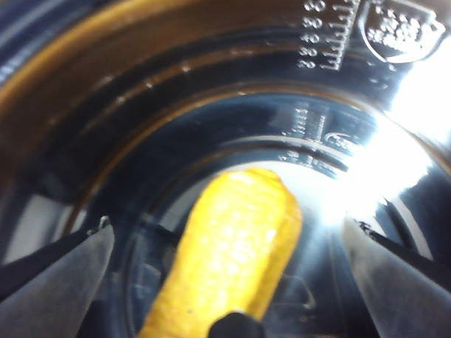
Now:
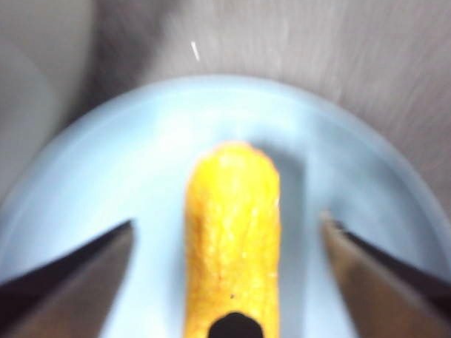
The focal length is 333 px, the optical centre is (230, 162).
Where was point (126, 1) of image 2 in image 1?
out of view
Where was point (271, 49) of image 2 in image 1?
out of view
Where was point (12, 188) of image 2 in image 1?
out of view
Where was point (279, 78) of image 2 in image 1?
out of view
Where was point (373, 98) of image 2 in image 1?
out of view
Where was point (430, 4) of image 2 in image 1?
out of view
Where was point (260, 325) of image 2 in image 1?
out of view
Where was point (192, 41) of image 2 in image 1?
out of view
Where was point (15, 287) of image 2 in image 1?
on the gripper
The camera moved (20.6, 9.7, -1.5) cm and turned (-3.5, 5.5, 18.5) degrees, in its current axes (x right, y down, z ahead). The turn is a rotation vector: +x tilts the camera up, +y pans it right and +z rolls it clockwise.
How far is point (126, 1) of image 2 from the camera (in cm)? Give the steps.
Match in image 1: out of view, so can't triangulate
Depth ~ 20.2 cm
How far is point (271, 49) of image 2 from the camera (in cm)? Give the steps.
Match in image 1: out of view, so can't triangulate
Depth ~ 18.2 cm
